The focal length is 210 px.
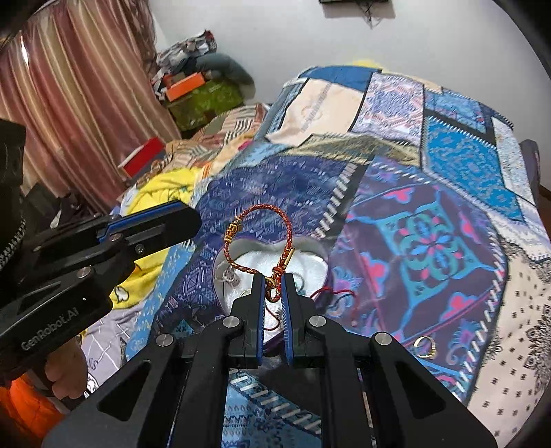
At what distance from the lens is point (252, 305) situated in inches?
3.46

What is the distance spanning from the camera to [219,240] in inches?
9.50

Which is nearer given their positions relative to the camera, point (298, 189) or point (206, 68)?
point (298, 189)

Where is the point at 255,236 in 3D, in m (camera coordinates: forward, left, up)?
(0.231, 0.015, -0.009)

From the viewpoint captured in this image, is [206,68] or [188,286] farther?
[206,68]

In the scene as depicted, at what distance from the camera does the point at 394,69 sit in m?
0.808

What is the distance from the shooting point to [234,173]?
30.8cm

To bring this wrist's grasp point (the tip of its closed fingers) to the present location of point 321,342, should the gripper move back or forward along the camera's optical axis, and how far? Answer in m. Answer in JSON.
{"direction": "back", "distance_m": 0.061}

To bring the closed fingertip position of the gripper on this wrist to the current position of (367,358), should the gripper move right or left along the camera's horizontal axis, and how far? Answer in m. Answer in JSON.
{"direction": "right", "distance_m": 0.035}

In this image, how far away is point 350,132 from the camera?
407 millimetres

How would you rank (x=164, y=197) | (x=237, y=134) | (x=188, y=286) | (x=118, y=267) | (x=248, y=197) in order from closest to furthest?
(x=118, y=267) → (x=188, y=286) → (x=248, y=197) → (x=164, y=197) → (x=237, y=134)

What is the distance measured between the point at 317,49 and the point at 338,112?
97.8 centimetres

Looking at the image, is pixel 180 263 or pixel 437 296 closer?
pixel 437 296

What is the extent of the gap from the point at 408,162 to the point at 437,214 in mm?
118

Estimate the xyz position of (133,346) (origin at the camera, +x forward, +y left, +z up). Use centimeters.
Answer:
(21.1, 18.1, -15.9)

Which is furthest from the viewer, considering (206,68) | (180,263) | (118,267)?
(206,68)

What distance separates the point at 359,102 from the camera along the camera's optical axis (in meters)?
0.453

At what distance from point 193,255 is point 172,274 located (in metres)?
0.036

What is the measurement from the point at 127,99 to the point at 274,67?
1.200 m

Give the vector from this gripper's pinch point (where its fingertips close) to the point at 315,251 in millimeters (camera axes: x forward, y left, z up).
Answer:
(43, -38, 18)

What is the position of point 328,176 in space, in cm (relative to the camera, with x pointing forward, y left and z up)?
(23.3, -6.9, 5.9)

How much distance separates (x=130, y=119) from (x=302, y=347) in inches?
75.70

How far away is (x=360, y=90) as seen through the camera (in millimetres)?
462

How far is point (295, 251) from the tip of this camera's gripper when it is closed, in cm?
6.2

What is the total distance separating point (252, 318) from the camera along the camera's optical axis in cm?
8.0

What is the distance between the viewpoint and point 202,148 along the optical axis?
0.853 metres

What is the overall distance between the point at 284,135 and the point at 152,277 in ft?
1.355
